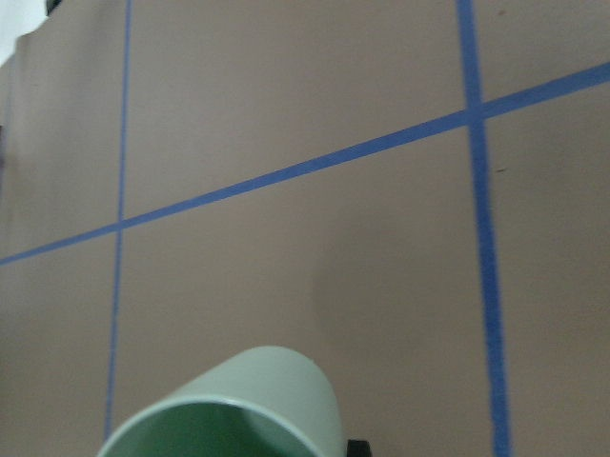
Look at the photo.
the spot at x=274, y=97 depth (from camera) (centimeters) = 37.6
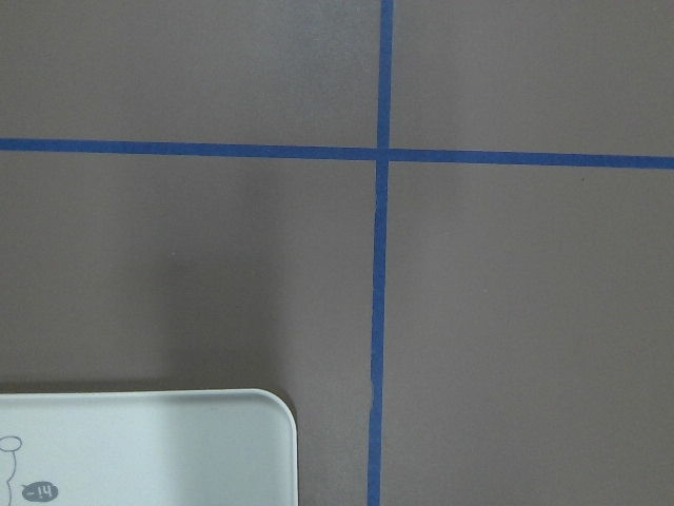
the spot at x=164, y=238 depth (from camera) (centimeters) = 39.3
